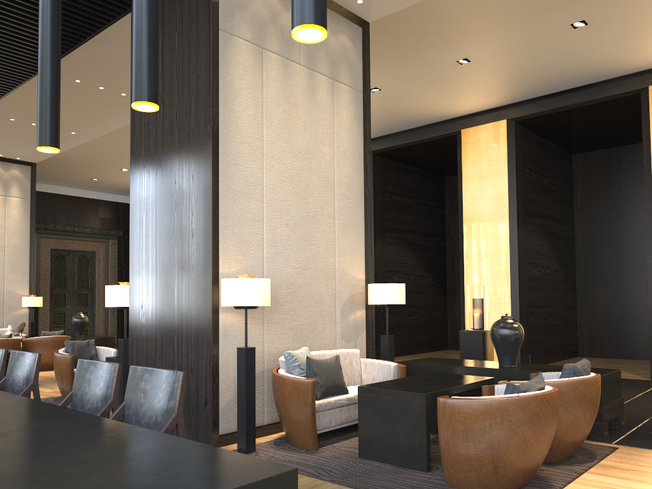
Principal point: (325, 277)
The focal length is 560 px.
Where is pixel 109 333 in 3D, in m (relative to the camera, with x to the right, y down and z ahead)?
(-6.25, 1.60, 16.29)

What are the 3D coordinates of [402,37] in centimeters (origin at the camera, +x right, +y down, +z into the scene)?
(94, -296, 694)

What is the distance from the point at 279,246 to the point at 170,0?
7.74 feet

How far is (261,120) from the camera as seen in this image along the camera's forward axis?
16.2 feet

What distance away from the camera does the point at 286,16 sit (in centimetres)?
521

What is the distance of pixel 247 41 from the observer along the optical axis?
4.86 metres

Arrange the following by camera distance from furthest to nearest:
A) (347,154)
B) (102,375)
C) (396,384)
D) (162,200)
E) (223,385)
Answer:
(347,154)
(162,200)
(223,385)
(396,384)
(102,375)

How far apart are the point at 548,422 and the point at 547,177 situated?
26.7 ft

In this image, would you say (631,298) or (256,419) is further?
(631,298)

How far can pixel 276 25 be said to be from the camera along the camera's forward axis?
5112 mm

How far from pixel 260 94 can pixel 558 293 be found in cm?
778

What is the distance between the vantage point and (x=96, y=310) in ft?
52.7

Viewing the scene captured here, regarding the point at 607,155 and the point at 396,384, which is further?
the point at 607,155

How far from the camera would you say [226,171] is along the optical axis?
4621mm

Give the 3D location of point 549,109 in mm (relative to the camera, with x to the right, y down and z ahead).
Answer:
(3558, -2682, 8961)

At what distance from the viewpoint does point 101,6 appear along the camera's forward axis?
5339 millimetres

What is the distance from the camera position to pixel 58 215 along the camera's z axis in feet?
50.4

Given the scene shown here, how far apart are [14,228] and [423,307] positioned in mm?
8828

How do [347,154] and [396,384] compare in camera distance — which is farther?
[347,154]

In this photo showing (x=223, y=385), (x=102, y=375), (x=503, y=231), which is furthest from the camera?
(x=503, y=231)

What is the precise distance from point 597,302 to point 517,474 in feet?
29.5

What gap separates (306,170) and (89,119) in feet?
18.4

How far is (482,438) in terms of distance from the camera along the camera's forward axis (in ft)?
10.5
